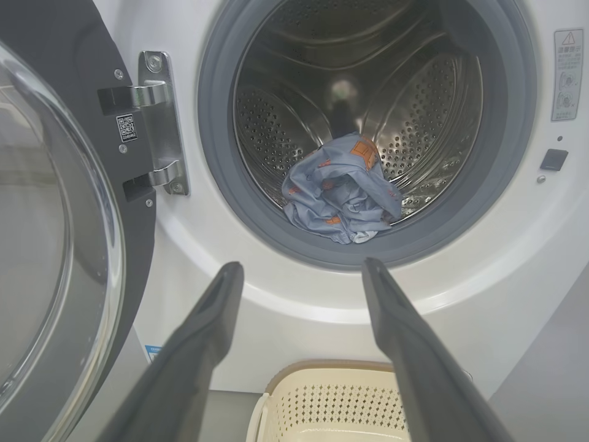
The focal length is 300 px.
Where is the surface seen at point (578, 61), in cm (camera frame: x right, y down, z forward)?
(26.4, -15.0, 25.4)

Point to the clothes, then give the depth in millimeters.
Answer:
(341,190), 416 millimeters

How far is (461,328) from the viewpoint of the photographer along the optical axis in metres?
0.404

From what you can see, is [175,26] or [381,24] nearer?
[175,26]

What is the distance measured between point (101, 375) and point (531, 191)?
0.432m

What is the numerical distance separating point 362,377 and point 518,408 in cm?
35.1

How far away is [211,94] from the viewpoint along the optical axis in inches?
11.82

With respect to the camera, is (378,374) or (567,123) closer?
(567,123)

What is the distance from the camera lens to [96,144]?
23.9 cm

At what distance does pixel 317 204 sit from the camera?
1.379ft

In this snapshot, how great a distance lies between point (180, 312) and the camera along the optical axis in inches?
16.81

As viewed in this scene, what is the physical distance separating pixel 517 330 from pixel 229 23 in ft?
1.709

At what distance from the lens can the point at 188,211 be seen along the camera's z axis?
367mm

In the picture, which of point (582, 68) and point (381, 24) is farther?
point (381, 24)

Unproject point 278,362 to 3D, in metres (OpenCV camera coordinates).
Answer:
(-0.023, 0.228, 0.469)

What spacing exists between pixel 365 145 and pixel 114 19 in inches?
11.73

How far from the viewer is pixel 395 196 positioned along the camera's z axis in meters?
0.420

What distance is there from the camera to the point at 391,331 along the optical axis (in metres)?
0.074

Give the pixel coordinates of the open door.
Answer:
(10, 245)
